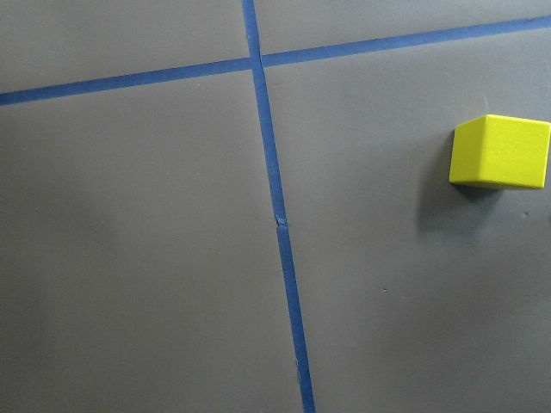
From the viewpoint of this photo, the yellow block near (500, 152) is 29 cm away.
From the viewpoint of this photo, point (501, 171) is 29 cm away.
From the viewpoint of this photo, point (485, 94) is 34 cm away.
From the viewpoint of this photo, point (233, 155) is 33 cm away.
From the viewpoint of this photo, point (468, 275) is 34 cm away.
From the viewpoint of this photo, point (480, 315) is 34 cm away.
